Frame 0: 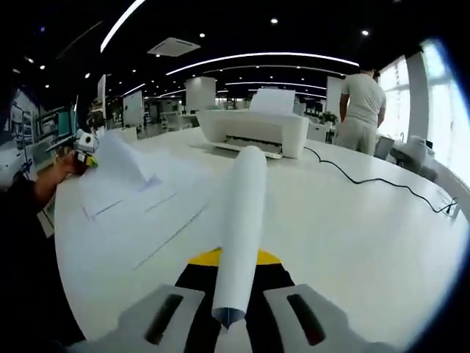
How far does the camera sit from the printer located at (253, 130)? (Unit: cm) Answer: 54.0
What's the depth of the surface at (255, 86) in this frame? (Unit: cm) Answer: 534.7
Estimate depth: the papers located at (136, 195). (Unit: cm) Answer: 27.1
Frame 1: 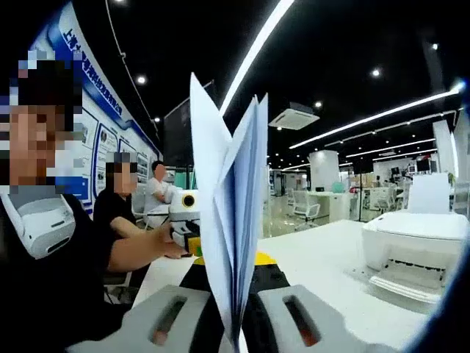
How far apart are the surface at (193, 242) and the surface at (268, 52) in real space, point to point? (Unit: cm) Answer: 248.3
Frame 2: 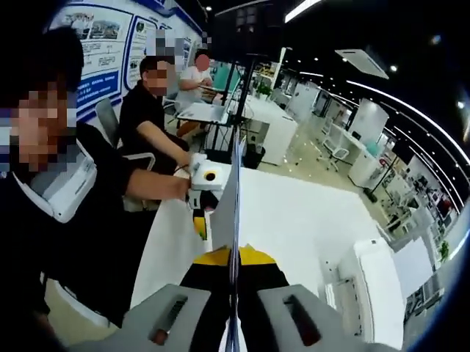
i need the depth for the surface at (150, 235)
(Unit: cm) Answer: 37.6
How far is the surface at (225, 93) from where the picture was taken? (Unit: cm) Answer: 148.0
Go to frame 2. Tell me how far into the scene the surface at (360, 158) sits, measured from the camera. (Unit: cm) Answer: 257.3
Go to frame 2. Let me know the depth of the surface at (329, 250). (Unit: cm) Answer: 47.1
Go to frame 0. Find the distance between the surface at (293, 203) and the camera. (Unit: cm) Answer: 26.4
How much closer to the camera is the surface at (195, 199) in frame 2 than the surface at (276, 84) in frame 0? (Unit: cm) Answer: 480.1
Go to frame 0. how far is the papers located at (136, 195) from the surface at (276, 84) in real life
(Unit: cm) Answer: 645.0
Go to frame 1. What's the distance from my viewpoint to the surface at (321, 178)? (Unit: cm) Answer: 513.4
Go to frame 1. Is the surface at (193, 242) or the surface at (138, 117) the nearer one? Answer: surface at (193, 242)
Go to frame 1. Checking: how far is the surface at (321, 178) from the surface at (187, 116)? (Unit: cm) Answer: 553.4
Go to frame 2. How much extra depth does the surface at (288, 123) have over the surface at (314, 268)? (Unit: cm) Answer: 150.8
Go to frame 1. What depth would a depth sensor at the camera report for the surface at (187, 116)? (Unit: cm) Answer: 89.9
